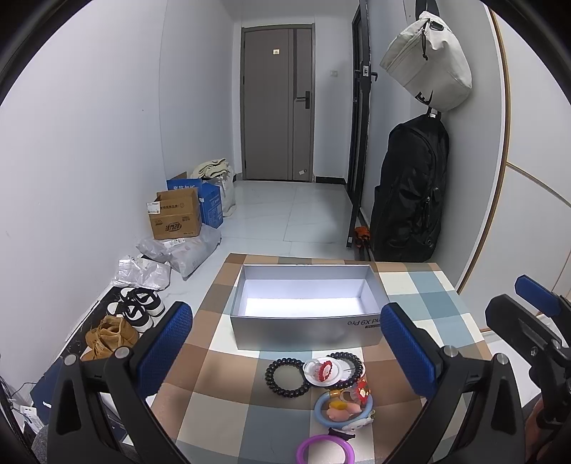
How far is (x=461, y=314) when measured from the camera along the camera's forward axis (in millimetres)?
263

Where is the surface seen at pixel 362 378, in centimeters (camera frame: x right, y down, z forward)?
(8.3, 14.6, 19.4)

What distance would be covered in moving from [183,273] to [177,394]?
0.857 metres

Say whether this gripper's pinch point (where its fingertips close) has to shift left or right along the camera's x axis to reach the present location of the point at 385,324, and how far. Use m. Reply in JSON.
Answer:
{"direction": "right", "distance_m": 0.051}

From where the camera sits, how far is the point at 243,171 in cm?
254.2

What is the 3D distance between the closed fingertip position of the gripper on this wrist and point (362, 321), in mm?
136

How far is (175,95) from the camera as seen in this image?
1.070 meters

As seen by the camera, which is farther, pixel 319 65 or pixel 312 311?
pixel 319 65

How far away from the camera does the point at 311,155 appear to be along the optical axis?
2.371m

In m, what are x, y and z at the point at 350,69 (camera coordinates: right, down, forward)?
(0.714, -1.900, 1.768)

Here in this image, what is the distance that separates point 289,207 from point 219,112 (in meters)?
1.193

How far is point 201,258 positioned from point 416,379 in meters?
1.128

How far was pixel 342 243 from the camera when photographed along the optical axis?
4.280 feet

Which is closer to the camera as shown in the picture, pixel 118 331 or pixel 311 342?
pixel 311 342

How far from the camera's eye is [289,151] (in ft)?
7.806

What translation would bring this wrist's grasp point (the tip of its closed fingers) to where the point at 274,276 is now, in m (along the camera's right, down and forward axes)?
(-0.015, 0.012, 0.176)

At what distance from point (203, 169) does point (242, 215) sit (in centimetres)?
46.5

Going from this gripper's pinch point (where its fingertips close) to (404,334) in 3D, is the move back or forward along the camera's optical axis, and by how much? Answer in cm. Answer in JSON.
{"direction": "back", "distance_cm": 5.4}

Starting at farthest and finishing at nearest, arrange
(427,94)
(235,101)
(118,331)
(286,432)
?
1. (235,101)
2. (118,331)
3. (427,94)
4. (286,432)

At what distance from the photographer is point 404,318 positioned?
0.281 feet

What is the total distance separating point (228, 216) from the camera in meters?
1.639

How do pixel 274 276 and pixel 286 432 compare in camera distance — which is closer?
pixel 286 432

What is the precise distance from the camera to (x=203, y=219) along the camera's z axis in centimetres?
129.3

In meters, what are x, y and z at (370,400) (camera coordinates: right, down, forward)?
(0.086, 0.158, 0.167)

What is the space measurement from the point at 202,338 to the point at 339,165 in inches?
97.81

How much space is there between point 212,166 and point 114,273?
3.081ft

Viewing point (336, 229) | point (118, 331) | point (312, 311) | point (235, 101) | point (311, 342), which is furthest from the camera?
point (235, 101)
